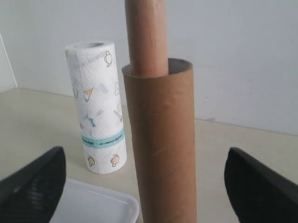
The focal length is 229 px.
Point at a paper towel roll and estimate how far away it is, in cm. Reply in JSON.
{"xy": [97, 104], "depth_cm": 39.2}
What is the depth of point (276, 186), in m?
0.080
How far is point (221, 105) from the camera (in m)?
0.563
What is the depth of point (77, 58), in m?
0.365
